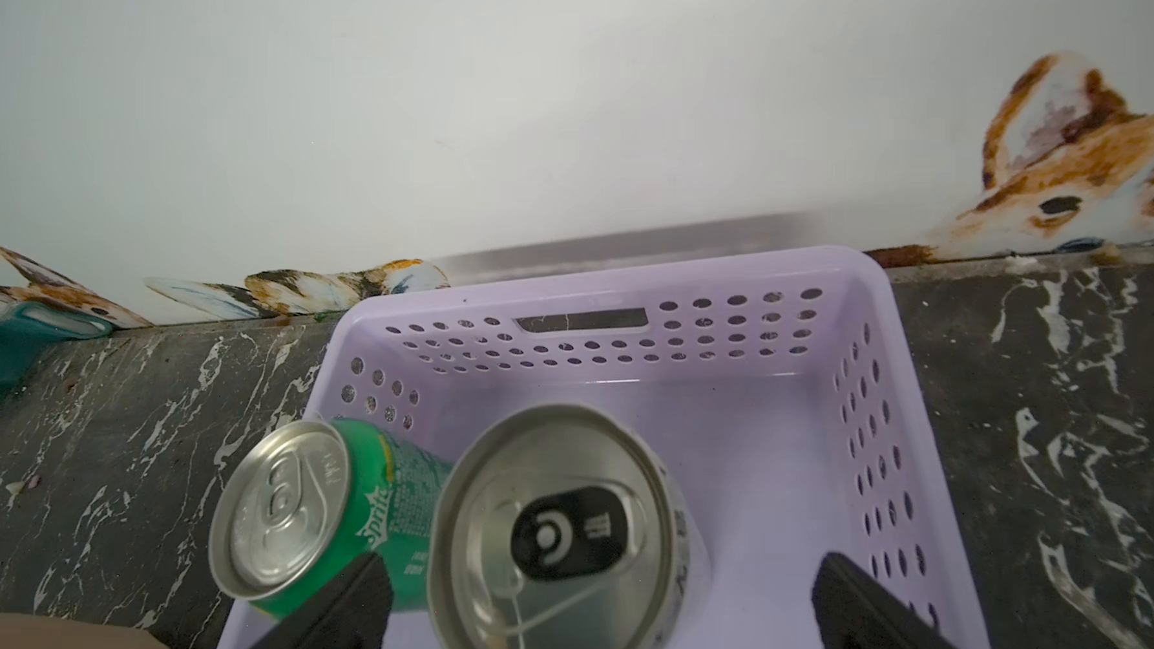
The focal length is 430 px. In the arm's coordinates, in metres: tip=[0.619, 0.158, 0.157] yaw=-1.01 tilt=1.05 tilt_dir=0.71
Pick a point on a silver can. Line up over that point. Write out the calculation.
Silver can: at (570, 567)
Spot straight below the gripper: (604, 573)
Error right in the image ≈ -0.004 m
Error up in the image ≈ 0.000 m
Image right, in the arm's axes = (cos(yaw), sin(yaw)) = (cos(-1.01), sin(-1.01)) = (0.532, -0.847)
Image up, in the arm's axes = (-sin(yaw), cos(yaw)) = (0.847, 0.532)
Move = error right × image right + error up × image up = -0.004 × (0.532, -0.847) + 0.000 × (0.847, 0.532) = (-0.002, 0.003) m
New position = tip + move = (0.619, 0.158) + (-0.002, 0.003) = (0.617, 0.161) m
Distance to move = √((-0.002)² + 0.003²) = 0.004 m
Lined up before moving (within 0.02 m)? 0.004 < 0.02, so yes
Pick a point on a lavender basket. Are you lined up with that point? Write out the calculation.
Lavender basket: at (747, 359)
Spot straight below the gripper: (604, 573)
Error right in the image ≈ 0.049 m
Error up in the image ≈ 0.102 m
Image right, in the arm's axes = (cos(yaw), sin(yaw)) = (cos(-1.01), sin(-1.01)) = (0.532, -0.847)
Image up, in the arm's axes = (-sin(yaw), cos(yaw)) = (0.847, 0.532)
Move = error right × image right + error up × image up = 0.049 × (0.532, -0.847) + 0.102 × (0.847, 0.532) = (0.112, 0.013) m
New position = tip + move = (0.619, 0.158) + (0.112, 0.013) = (0.731, 0.171) m
Distance to move = √(0.112² + 0.013²) = 0.113 m
Lined up (within 0.02 m)? 0.113 ≥ 0.02, so no
